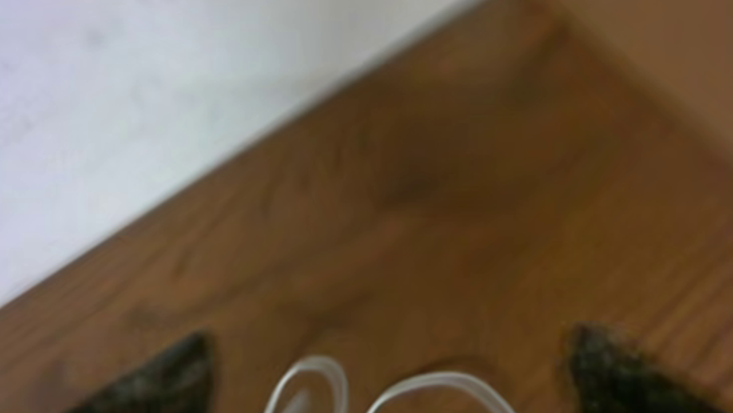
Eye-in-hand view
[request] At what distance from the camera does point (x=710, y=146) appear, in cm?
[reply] 27.4
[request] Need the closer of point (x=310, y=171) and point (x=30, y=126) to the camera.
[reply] point (x=30, y=126)
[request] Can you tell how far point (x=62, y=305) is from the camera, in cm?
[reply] 32.9
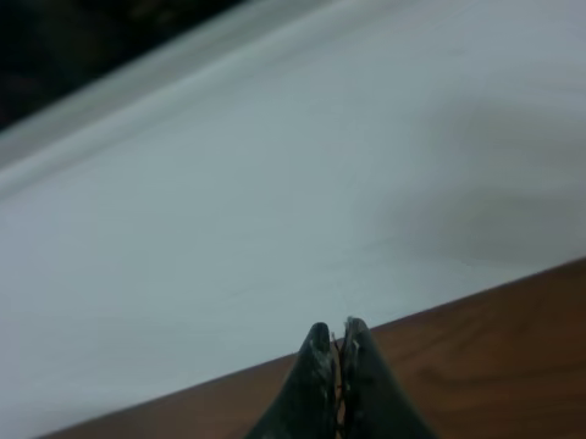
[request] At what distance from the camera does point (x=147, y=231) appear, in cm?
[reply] 34.7
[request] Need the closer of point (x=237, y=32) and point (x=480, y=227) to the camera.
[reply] point (x=237, y=32)
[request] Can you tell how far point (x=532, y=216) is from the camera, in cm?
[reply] 37.3
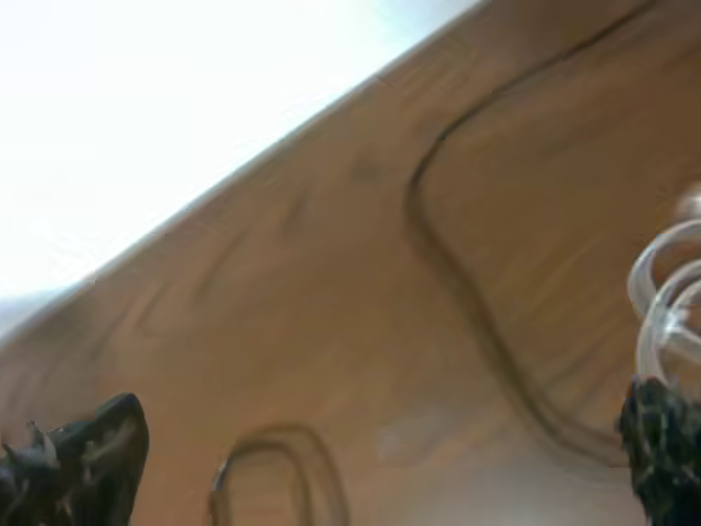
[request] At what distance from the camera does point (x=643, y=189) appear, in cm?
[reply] 32.5
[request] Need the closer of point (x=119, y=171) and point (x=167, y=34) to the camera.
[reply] point (x=167, y=34)
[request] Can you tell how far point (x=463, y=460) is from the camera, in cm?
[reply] 36.6
